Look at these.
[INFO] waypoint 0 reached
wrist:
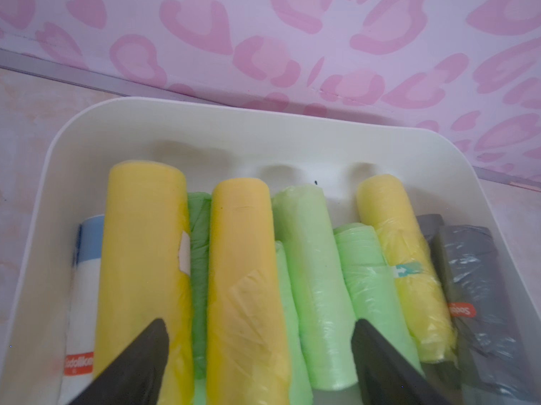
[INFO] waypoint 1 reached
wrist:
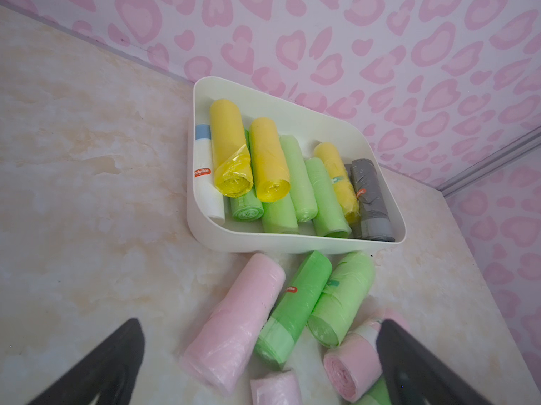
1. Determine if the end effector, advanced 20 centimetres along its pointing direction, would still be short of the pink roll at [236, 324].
No.
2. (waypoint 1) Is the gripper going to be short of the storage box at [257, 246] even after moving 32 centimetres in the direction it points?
No.
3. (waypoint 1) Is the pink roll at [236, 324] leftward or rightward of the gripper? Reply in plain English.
Easy: left.
